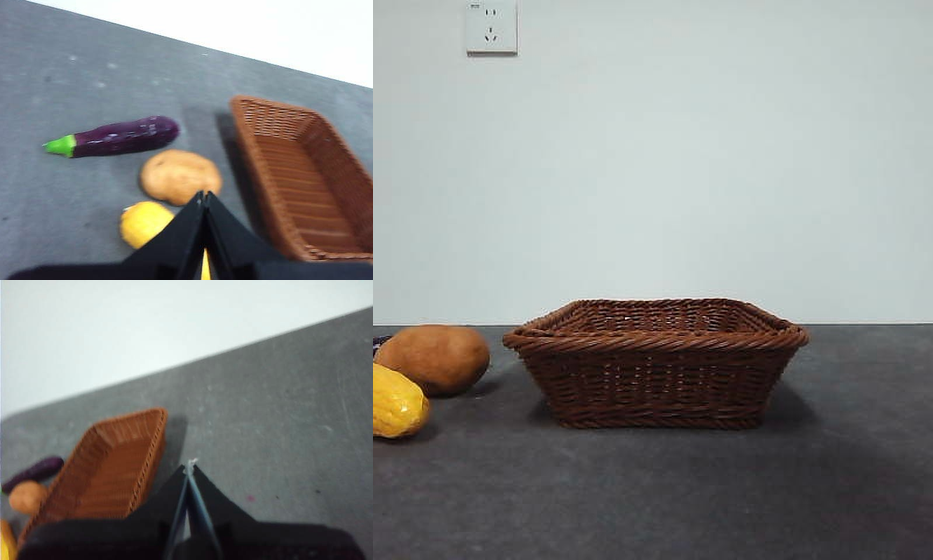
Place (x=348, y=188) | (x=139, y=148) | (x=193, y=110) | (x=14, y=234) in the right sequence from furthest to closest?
1. (x=193, y=110)
2. (x=348, y=188)
3. (x=139, y=148)
4. (x=14, y=234)

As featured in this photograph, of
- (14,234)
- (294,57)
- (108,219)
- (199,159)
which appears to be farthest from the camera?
(294,57)

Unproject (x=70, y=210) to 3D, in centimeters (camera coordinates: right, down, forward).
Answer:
(-11.7, 7.2, 33.2)

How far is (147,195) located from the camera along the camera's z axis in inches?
14.93

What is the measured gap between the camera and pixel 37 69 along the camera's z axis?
0.499m

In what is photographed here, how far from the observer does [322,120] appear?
54.8 cm

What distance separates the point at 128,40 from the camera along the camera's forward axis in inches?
26.83

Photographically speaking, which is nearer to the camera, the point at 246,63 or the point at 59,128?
the point at 59,128

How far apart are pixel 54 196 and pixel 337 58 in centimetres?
85.6

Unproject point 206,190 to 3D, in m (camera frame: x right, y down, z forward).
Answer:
(0.022, 0.056, 0.354)

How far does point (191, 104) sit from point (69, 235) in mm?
327

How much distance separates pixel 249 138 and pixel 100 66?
0.982 feet

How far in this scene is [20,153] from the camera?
36.7cm

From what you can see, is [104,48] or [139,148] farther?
[104,48]

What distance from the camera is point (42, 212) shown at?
32.1cm

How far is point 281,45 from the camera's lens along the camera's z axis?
33.29 inches

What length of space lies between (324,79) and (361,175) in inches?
21.21

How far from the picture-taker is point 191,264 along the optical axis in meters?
0.098

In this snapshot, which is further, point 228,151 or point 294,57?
point 294,57

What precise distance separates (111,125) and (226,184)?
0.173 meters

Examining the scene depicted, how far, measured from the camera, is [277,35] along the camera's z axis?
0.822 meters

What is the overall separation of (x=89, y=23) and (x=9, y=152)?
0.407 metres

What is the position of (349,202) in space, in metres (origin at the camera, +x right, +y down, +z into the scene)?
(0.240, 0.093, 0.458)
